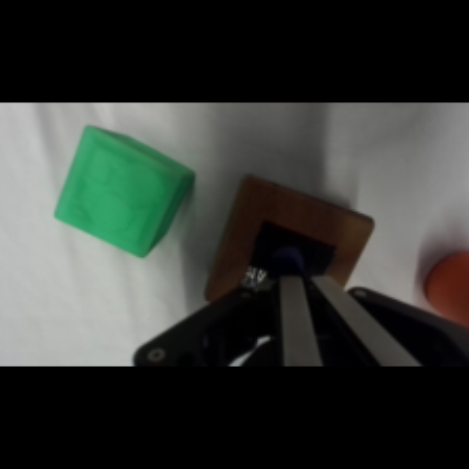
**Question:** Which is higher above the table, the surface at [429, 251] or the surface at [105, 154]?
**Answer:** the surface at [105, 154]

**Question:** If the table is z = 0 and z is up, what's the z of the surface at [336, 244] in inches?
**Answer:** approx. 1.5 inches

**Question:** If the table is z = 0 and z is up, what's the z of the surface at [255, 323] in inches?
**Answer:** approx. 3.8 inches

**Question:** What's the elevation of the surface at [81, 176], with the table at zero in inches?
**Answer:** approx. 2.1 inches

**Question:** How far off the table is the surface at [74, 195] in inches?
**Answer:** approx. 2.1 inches

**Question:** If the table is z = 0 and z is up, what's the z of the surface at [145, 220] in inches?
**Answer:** approx. 2.0 inches

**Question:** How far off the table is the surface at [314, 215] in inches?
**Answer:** approx. 1.5 inches

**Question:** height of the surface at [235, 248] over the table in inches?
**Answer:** approx. 1.4 inches

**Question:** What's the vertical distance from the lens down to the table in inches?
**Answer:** approx. 7.6 inches

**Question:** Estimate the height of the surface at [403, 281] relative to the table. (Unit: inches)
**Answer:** approx. 0.0 inches

